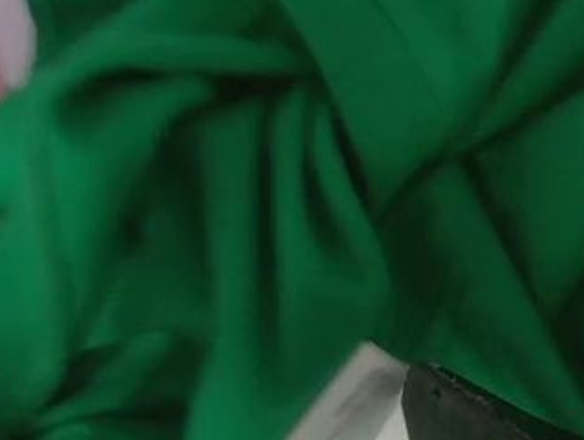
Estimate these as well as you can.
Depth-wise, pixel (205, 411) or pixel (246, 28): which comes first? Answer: pixel (205, 411)
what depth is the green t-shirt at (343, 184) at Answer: 15.3 centimeters
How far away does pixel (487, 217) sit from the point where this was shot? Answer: 15.6 centimeters
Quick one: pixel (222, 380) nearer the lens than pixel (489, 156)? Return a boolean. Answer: true
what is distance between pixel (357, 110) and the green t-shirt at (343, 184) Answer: 1.8 centimeters
